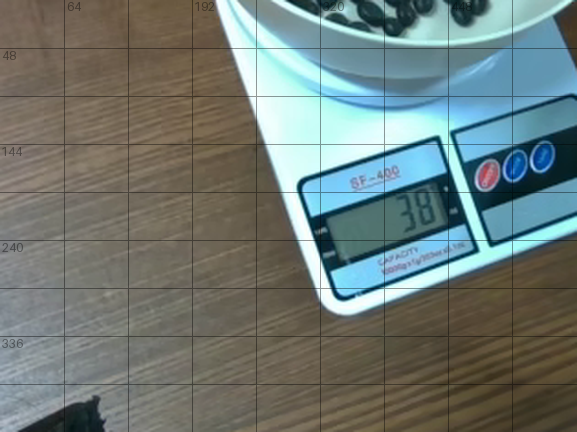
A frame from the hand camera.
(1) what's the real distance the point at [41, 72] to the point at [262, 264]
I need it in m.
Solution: 0.134
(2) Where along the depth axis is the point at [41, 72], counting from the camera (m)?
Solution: 0.295
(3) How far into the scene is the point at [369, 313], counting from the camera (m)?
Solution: 0.267
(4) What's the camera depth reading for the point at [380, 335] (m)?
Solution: 0.265
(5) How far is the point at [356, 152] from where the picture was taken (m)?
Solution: 0.260
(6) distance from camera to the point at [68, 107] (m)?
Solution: 0.291
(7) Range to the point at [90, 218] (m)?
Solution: 0.279
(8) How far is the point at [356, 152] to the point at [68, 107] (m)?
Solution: 0.132
